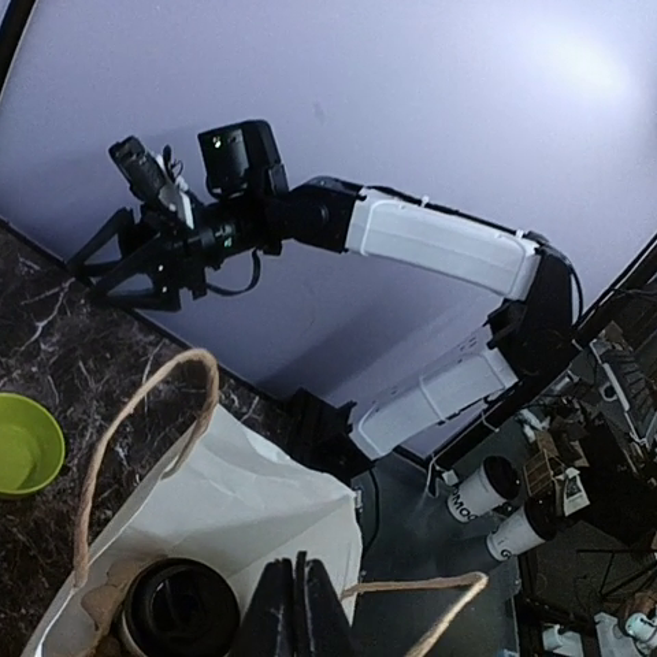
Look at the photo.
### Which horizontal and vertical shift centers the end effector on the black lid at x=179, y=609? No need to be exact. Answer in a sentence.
For a straight-on approach to the black lid at x=179, y=609, shift the end effector 8 cm to the left and 22 cm down.

